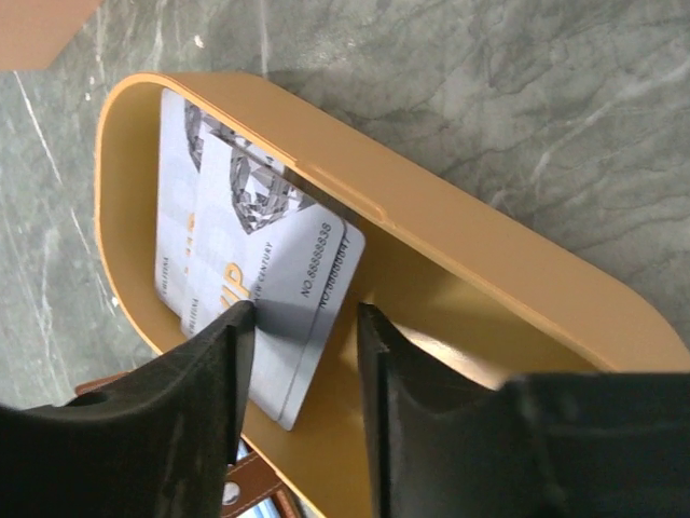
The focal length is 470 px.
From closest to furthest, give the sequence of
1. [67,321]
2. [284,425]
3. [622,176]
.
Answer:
[622,176]
[284,425]
[67,321]

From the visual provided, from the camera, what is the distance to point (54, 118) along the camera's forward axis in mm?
255

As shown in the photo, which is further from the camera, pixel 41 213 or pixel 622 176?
pixel 41 213

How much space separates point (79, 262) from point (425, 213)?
272 millimetres

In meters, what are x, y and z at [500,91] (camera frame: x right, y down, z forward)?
(0.039, -0.042, 0.118)

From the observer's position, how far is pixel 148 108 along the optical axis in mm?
147

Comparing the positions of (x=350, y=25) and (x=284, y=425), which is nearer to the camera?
(x=350, y=25)

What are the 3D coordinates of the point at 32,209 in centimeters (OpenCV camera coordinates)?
(-21.8, -3.4, 31.5)

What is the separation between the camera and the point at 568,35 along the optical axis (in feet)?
0.347

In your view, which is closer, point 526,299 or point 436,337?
point 526,299

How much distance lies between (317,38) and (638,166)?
95 mm

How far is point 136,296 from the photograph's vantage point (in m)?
0.181

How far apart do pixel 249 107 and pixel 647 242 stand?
103 mm

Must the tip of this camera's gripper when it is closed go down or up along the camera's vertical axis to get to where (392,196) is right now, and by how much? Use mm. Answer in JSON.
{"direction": "up", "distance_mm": 32}

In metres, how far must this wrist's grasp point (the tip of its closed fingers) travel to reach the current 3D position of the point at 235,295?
0.024

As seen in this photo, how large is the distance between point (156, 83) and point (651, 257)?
0.136m

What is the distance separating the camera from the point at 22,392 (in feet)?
1.610

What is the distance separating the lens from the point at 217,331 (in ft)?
0.375

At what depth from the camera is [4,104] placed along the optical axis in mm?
288

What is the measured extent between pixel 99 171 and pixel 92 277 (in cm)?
16.1

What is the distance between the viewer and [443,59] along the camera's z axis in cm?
12.3

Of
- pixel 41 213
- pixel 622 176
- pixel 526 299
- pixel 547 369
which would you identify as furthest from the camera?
pixel 41 213

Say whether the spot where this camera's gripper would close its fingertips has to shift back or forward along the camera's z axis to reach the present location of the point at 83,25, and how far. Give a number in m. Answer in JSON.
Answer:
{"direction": "forward", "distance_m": 0.061}

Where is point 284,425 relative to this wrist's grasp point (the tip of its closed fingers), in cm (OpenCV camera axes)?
(-0.9, 3.9, 1.1)

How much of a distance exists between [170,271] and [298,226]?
0.231 ft

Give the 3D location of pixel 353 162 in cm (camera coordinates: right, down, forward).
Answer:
(0.2, -2.3, 11.4)

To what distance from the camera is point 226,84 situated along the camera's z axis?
132 millimetres
